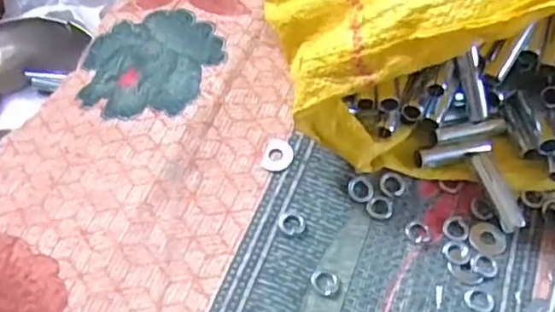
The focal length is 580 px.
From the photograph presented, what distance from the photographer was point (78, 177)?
30.3 centimetres

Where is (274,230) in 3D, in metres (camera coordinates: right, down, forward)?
(-0.001, 0.037, 0.288)

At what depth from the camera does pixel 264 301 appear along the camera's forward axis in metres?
0.269

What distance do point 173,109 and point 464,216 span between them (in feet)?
0.548

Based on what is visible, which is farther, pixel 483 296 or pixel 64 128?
pixel 64 128

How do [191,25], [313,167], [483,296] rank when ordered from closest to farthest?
[483,296]
[313,167]
[191,25]

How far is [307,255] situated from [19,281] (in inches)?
5.41

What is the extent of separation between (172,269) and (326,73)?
0.384ft

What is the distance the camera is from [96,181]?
0.982 ft

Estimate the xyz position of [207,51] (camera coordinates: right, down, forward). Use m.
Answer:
(-0.042, -0.062, 0.342)

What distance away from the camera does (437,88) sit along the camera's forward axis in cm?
30.0

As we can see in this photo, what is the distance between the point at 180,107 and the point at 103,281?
0.104 metres

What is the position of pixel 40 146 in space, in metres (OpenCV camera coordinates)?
(-0.133, -0.006, 0.325)

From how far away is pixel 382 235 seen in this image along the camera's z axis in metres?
0.293

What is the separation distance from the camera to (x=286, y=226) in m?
0.288

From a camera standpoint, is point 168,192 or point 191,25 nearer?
point 168,192

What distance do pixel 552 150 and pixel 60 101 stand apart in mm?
281

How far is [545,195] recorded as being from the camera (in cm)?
30.9

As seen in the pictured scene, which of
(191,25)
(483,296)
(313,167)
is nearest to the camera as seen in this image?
(483,296)

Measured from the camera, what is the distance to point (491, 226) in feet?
0.981

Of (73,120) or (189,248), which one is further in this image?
(73,120)

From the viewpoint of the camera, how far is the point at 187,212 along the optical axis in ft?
0.951

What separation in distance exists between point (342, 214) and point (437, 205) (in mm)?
52
